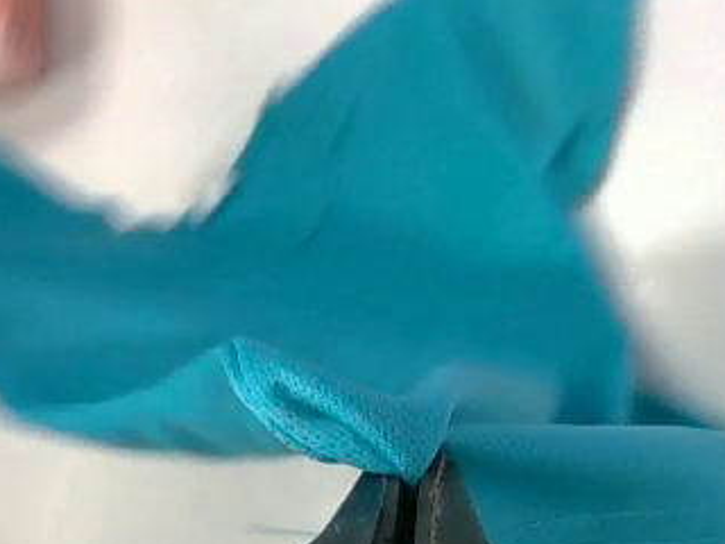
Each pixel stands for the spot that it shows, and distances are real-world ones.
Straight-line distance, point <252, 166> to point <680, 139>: 29 cm.
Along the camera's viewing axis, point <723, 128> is 49 cm out.
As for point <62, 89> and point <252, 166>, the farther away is point <62, 89>.
